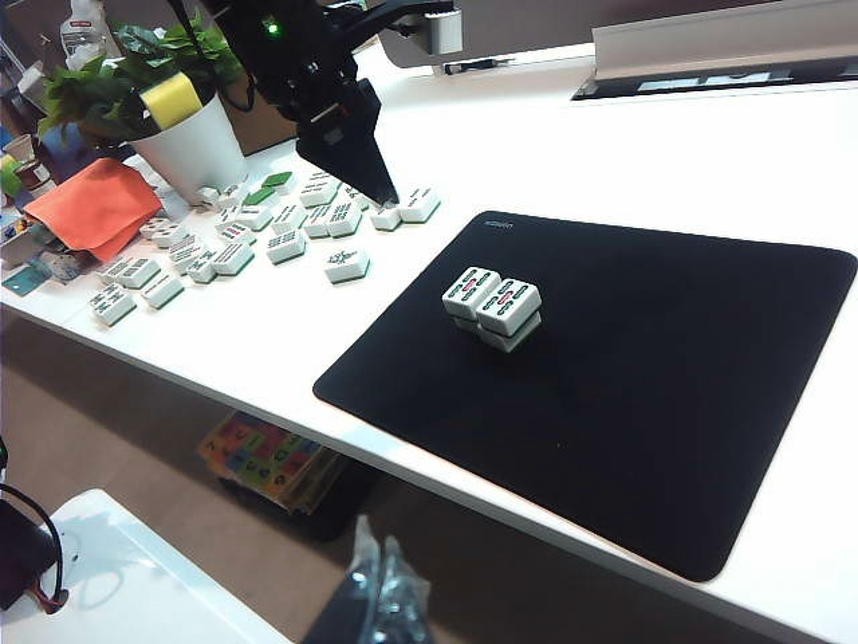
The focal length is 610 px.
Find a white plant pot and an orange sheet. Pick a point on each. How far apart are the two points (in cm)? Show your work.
White plant pot: pixel (204, 146), depth ~ 92.0 cm
Orange sheet: pixel (94, 207), depth ~ 92.8 cm
Gap in the image plane ~ 19.1 cm
Depth gap = 92.8 - 92.0 = 0.8 cm
Total distance = sqrt(gap in the image plane**2 + depth gap**2) = sqrt(19.1**2 + 0.8**2) = 19.1 cm
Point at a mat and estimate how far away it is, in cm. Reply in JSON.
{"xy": [630, 403], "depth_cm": 42.6}
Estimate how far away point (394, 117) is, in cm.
100.8
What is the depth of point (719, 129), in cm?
64.4
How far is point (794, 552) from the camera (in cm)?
32.4
